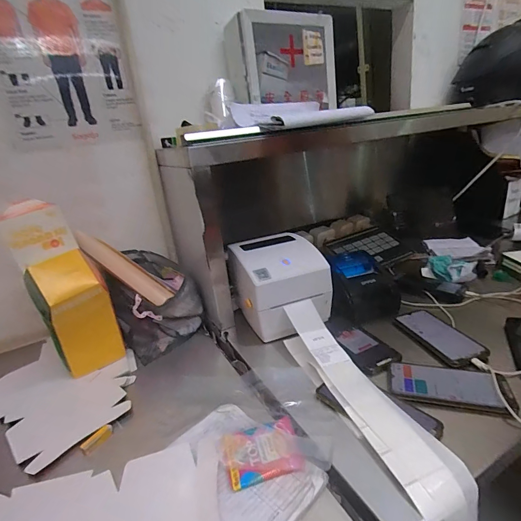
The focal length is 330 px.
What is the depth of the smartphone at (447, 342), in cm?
65.3
